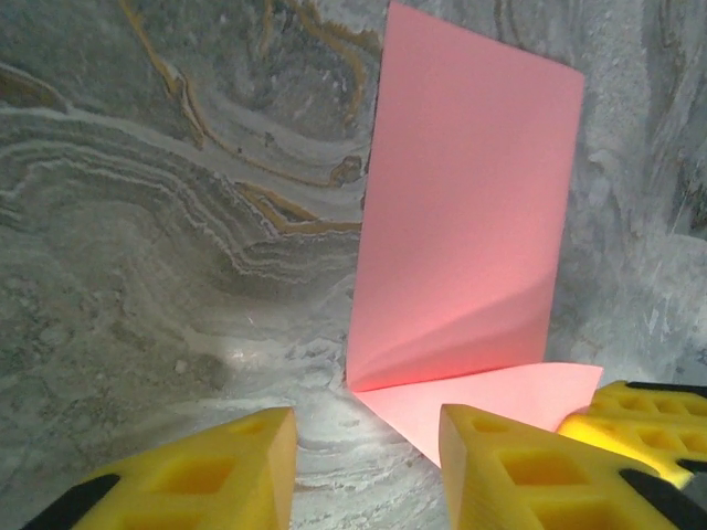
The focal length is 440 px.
Do you think the point at (37, 204) or the point at (351, 150) is closer to the camera?
Options: the point at (37, 204) | the point at (351, 150)
the point at (37, 204)
Calculate the distance from the point at (101, 445) to the point at (351, 150).
Options: 55 millimeters | 81 millimeters
81 millimeters
Along the optical axis, what's the offset from the point at (30, 75) to the point at (410, 263)?
Options: 122 millimeters | 69 millimeters | 218 millimeters
69 millimeters
Guess how far the point at (101, 445) is from the lens.
Options: 55 millimeters | 83 millimeters | 126 millimeters
83 millimeters
